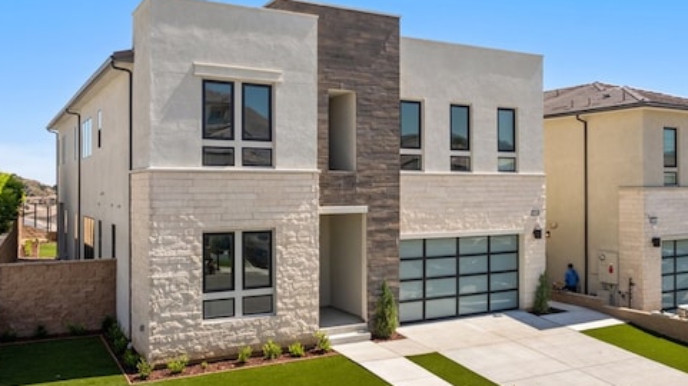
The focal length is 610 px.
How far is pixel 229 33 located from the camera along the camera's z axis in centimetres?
1321

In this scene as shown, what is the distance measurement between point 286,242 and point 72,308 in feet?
18.7

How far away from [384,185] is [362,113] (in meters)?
1.90

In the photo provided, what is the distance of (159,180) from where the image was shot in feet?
41.2

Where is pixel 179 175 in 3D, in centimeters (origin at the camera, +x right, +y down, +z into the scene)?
(-339, -37, 1271)

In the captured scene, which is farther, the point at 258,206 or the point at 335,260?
the point at 335,260

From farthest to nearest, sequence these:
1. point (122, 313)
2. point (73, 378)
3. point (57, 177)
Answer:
point (57, 177), point (122, 313), point (73, 378)

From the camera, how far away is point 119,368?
12586 mm

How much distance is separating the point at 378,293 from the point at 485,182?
182 inches

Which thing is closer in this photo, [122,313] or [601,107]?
[122,313]

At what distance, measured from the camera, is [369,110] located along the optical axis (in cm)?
1520

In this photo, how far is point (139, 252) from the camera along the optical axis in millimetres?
13316

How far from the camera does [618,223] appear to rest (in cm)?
1887

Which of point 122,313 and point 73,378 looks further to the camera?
point 122,313

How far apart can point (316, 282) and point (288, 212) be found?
5.84ft

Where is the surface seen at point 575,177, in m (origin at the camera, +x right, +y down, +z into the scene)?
(7.91, -0.51, 20.42)

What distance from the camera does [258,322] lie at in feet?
44.2

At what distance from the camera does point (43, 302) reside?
14.8m

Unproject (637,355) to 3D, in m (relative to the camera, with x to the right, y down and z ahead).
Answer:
(6.90, 3.82, 14.11)

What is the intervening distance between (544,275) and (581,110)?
5.85 m

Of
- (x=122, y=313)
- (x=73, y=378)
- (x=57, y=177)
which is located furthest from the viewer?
(x=57, y=177)

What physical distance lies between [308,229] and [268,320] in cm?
221

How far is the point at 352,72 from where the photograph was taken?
15.0 metres
